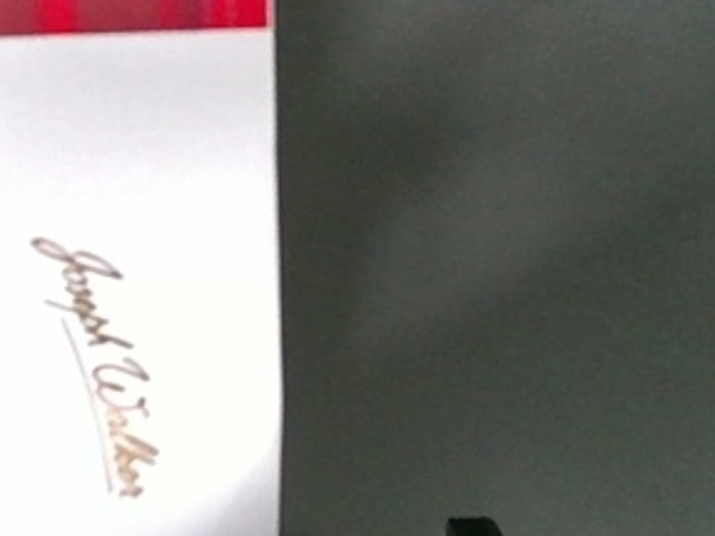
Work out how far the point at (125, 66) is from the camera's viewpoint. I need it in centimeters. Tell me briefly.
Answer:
The point at (125, 66) lies at roughly 10.5 centimeters from the camera.
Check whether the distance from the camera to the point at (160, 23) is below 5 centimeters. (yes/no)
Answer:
no
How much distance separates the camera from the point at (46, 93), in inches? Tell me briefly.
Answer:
The camera sees the point at (46, 93) at a depth of 4.1 inches.
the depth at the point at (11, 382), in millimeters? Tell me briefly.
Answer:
Seen from the camera, the point at (11, 382) lies at a depth of 114 millimeters.
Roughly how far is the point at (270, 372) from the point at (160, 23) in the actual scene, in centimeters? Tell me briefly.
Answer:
The straight-line distance between the point at (270, 372) and the point at (160, 23) is 4.3 centimeters.
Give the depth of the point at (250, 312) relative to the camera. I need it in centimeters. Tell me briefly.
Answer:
The point at (250, 312) sits 11.5 centimeters from the camera.
